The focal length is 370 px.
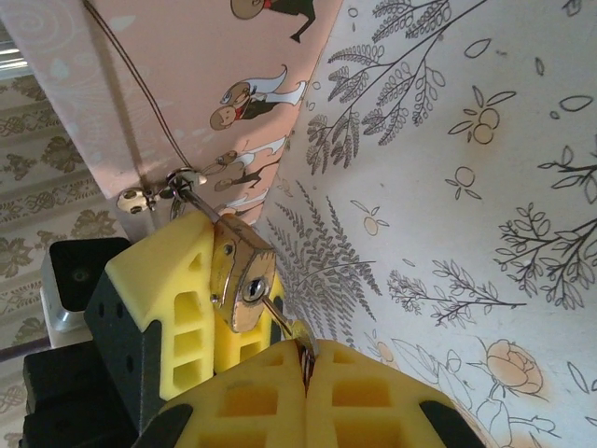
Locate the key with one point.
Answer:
(284, 325)

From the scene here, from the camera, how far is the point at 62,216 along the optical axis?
2.046 ft

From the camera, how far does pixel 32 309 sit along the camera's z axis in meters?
0.586

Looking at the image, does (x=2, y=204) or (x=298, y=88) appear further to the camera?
(x=2, y=204)

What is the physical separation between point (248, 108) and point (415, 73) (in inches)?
2.56

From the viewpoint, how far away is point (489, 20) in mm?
75

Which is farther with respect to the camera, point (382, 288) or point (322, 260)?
point (322, 260)

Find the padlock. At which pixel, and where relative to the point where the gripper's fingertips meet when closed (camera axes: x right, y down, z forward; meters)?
(241,274), offset (-0.019, -0.020, 0.016)

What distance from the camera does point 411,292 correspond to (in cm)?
13.5

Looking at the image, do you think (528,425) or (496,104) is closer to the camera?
(496,104)

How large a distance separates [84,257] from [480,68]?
18.8cm

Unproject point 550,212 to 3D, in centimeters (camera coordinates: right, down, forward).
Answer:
(5.4, -0.2, 7.8)

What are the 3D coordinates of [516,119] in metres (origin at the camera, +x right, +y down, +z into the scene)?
(0.046, -0.022, 0.077)

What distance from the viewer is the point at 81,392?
0.137 meters

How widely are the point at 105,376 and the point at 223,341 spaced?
5.4 centimetres

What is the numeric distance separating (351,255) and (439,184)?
0.069 meters

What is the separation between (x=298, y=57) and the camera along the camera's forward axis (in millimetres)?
125

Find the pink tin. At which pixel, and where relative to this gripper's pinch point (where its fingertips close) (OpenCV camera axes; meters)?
(187,84), offset (-0.035, -0.078, 0.016)

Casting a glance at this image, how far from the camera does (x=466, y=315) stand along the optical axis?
113 mm

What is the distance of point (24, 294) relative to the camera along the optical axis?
58.6cm
